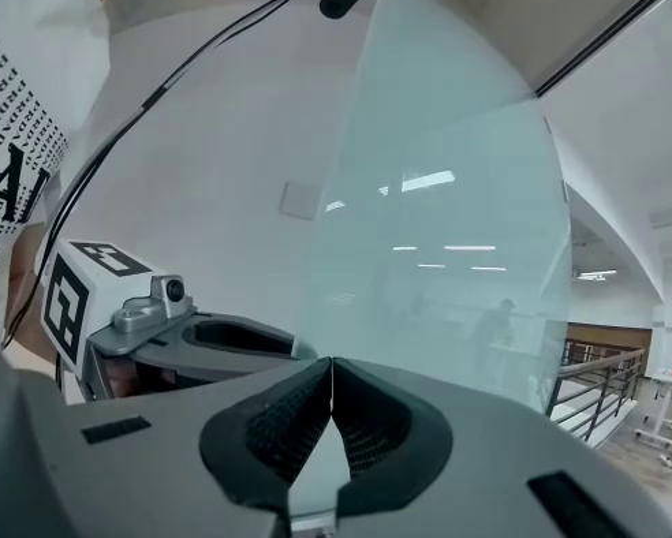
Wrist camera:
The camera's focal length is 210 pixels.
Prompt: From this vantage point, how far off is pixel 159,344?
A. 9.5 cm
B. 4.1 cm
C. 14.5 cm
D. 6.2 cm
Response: A. 9.5 cm

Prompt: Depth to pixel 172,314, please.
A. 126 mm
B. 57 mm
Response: A. 126 mm

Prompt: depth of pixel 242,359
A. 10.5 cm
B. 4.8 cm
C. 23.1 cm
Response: A. 10.5 cm

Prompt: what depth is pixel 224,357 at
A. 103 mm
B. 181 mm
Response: A. 103 mm

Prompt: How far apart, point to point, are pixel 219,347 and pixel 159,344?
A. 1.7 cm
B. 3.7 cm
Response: B. 3.7 cm

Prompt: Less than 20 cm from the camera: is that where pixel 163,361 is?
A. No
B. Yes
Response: B. Yes

